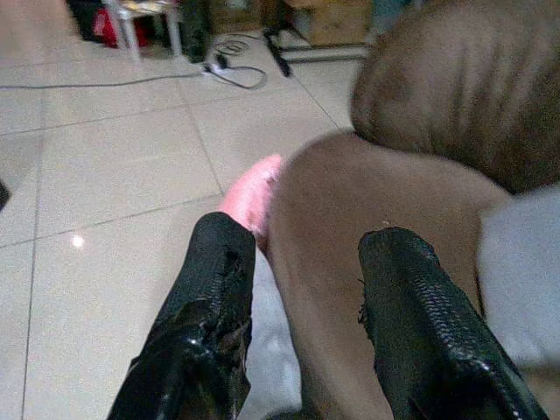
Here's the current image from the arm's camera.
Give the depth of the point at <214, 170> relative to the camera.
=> 127.4 cm
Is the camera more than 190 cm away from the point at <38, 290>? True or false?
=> false
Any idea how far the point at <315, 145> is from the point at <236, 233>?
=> 72.6 cm
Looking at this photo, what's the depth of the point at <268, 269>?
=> 59.7 cm
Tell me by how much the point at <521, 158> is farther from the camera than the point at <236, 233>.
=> 59.9 cm
